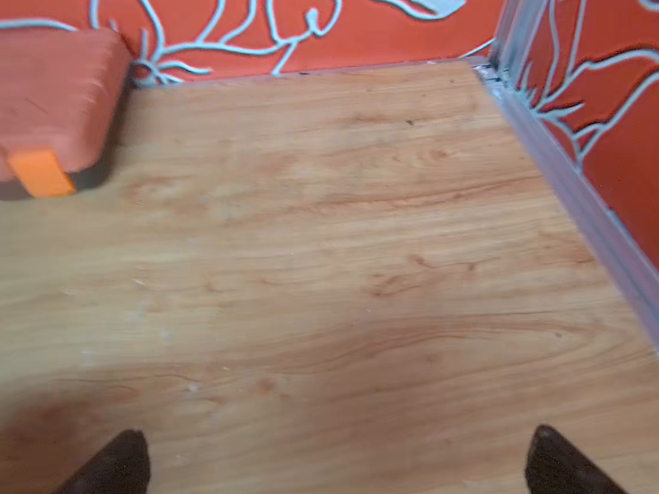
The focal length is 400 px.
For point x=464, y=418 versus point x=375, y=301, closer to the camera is point x=464, y=418.
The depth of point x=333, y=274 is 309 mm.
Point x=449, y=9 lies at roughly 485 mm from the camera.
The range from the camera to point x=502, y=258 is 318 mm.
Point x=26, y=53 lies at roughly 397 mm from the camera.
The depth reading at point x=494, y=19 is 500 mm.
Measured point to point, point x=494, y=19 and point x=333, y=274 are 415 mm apart.
